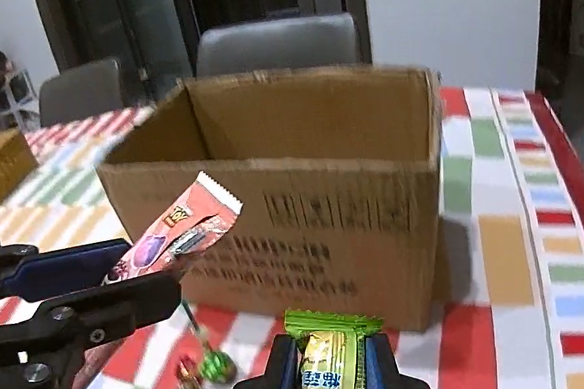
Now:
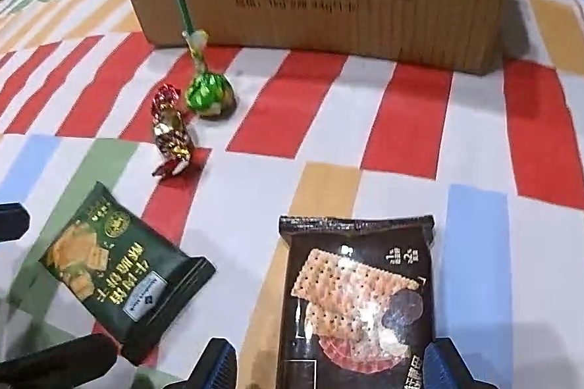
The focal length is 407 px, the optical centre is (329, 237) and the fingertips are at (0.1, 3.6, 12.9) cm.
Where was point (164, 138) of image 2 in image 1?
out of view
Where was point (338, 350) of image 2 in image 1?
out of view
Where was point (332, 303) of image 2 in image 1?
out of view
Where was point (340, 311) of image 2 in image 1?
out of view
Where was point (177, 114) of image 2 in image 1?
[194, 382]
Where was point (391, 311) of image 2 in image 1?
out of view
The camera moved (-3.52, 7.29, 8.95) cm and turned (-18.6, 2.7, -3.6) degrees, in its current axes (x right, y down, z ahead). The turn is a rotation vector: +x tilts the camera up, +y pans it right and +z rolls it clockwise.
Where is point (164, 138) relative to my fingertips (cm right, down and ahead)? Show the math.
Match in image 1: out of view, so can't triangulate
Depth by eye ≈ 18.2 cm
Right of the camera ≈ -8.0 cm
Down from the camera ≈ -4.8 cm
From the fingertips = (right, down, depth) − fingertips = (-8.0, -4.8, 18.2) − (0.1, 3.6, 12.9) = (-8.1, -8.4, 5.3) cm
If I closed now, would that point be between the fingertips? no
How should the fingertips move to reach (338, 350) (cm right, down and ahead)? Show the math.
Match in image 1: out of view, so can't triangulate
Depth by eye ≈ 13.0 cm
Right of the camera = (x − centre x) × depth / focal length = (338 − 329) × 13.0 / 407 = 0.3 cm
Down from the camera = (y − centre y) × depth / focal length = (350 − 237) × 13.0 / 407 = 3.6 cm
From the fingertips = (right, down, depth) − fingertips = (0.3, 3.6, 13.0) − (0.1, 3.6, 12.9) = (0.2, 0.0, 0.1) cm
If I closed now, would that point be between the fingertips? yes
